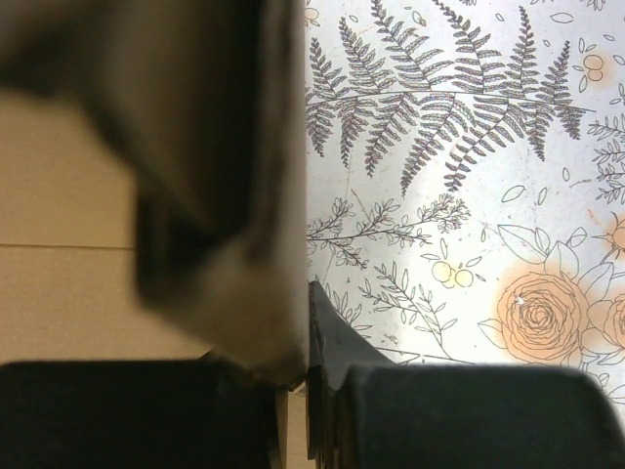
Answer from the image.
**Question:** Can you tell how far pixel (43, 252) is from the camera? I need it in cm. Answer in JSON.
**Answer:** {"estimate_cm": 19.3}

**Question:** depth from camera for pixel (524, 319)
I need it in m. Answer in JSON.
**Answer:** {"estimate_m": 0.192}

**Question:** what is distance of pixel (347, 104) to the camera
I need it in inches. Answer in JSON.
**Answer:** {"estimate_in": 8.2}

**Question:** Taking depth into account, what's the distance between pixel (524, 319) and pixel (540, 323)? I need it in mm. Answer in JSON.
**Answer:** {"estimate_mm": 7}

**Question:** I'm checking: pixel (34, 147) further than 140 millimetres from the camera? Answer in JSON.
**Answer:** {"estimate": true}

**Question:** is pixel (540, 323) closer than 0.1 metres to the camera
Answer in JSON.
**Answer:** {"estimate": false}

